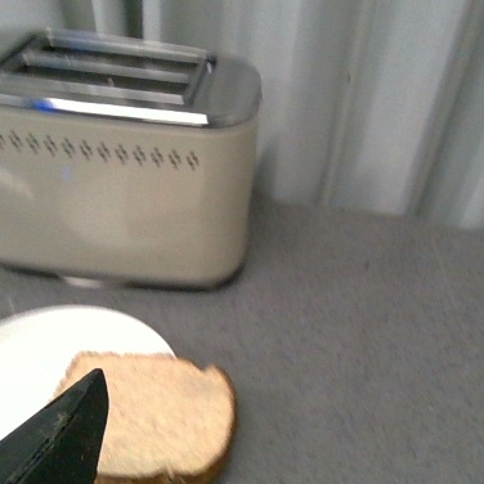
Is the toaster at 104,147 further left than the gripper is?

Yes

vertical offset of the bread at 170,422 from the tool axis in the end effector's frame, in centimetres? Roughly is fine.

Down by 20 cm

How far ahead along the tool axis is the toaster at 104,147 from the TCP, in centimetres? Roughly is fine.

30 cm

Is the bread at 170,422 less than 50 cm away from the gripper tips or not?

Yes

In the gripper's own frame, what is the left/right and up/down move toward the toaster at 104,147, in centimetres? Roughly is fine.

Left by 13 cm / down by 4 cm

